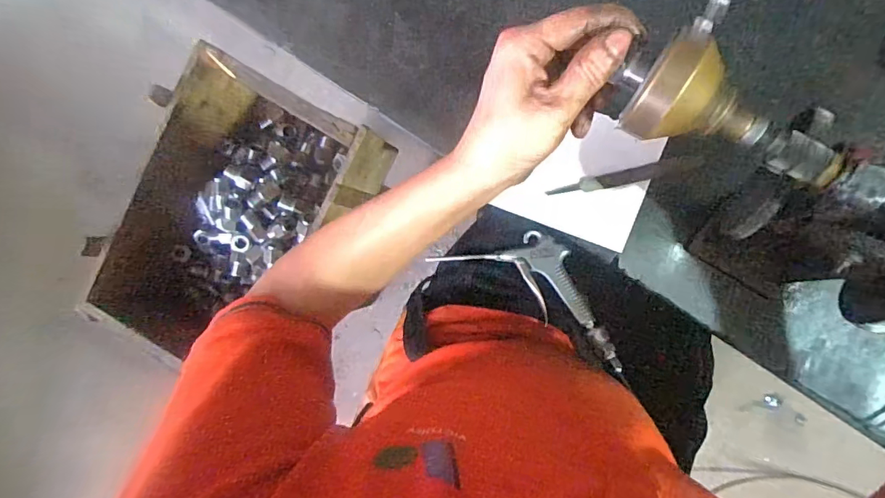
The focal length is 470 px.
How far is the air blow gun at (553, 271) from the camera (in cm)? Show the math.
Endpoints: (427, 258), (621, 373)
Actual size ≈ 26.1 cm
Size in the image = √((621 - 427)² + (373 - 258)²) = 226 px
Depth = focal length · actual size / size in the image = 470 · 26.1 / 226 = 54.3 cm
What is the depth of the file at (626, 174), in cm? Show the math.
Endpoints: (546, 194), (703, 159)
Actual size ≈ 14.1 cm
Size in the image = √((703 - 546)² + (194 - 159)²) = 161 px
Depth = focal length · actual size / size in the image = 470 · 14.1 / 161 = 41.2 cm
